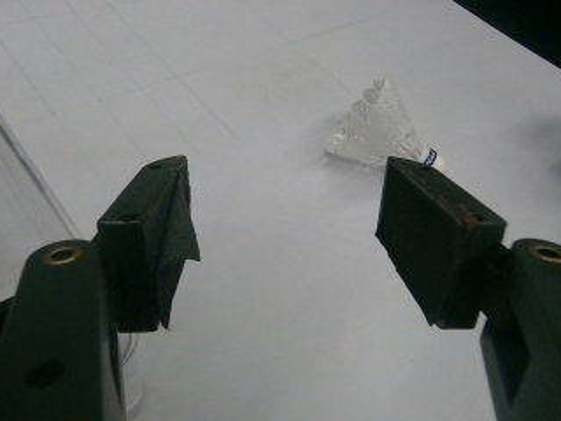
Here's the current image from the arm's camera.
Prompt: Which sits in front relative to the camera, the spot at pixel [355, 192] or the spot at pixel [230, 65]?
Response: spot at pixel [355, 192]

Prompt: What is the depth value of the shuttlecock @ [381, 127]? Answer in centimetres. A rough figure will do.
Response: 23

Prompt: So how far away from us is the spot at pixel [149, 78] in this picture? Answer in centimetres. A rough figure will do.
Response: 27

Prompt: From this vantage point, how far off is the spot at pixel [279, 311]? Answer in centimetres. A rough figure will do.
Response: 20

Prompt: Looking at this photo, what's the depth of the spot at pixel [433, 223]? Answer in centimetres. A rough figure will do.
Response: 9

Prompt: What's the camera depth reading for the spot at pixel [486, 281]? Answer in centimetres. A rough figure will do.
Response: 8

